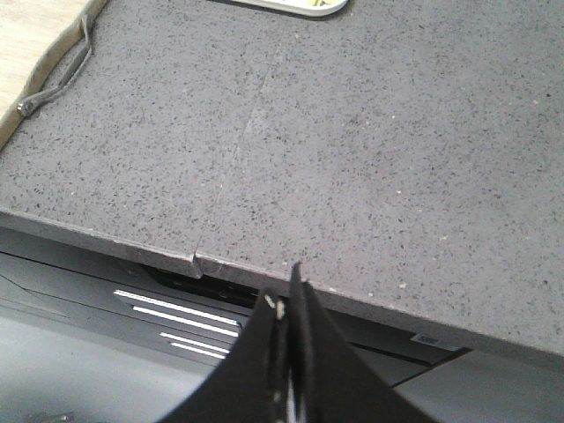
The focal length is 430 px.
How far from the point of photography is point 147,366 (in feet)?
3.429

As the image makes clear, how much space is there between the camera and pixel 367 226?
30.9cm

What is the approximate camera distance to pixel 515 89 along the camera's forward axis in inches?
14.65

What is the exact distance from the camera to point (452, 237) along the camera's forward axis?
0.305m

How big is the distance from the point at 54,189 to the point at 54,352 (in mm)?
911

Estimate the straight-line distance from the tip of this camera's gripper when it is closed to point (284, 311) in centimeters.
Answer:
2.0

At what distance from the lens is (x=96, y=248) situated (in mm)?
323

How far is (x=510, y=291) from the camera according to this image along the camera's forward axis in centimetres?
28.6

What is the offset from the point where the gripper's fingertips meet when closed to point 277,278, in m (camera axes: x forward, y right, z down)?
(0.175, -0.004, 0.020)

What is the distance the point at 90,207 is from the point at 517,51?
1.266ft

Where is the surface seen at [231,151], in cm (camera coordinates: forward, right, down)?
(33.9, -3.7, -3.9)

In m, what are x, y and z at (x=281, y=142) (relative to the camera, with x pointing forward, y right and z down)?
(0.343, 0.002, -0.047)

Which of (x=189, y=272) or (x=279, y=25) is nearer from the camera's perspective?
(x=189, y=272)

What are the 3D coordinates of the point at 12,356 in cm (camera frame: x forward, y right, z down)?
(105.6, -64.3, 37.5)

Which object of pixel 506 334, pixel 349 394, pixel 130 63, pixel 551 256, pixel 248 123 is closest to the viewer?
pixel 349 394

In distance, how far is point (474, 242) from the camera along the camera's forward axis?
30.3cm

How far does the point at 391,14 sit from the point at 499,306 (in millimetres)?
283

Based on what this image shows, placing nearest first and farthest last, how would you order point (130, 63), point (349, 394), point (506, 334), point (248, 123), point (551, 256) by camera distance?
point (349, 394) → point (506, 334) → point (551, 256) → point (248, 123) → point (130, 63)

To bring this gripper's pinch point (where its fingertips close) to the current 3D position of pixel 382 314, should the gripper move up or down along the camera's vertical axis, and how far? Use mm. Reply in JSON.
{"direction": "down", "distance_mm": 43}

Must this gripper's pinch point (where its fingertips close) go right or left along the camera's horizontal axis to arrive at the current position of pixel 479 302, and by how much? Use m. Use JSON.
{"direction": "right", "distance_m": 0.127}

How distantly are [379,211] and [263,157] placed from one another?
97mm

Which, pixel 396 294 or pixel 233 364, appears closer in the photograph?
pixel 233 364

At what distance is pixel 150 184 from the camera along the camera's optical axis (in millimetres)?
324

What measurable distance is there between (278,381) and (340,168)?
0.265 metres

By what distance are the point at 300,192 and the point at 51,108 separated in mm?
216

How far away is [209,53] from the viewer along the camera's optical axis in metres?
0.390

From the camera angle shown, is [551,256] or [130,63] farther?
[130,63]
